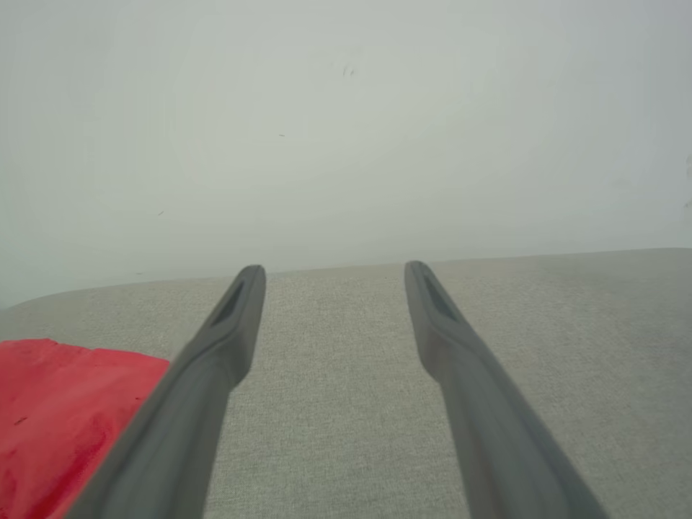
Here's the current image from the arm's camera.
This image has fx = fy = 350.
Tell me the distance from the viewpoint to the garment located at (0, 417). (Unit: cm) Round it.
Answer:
That's 24 cm.
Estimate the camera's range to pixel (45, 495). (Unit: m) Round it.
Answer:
0.18 m, roughly.
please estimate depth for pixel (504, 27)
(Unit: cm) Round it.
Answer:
The depth is 53 cm.
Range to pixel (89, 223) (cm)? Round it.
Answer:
Estimated at 58 cm.
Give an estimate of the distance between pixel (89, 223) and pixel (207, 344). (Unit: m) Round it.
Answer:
They're about 0.64 m apart.
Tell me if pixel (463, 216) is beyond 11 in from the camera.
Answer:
yes
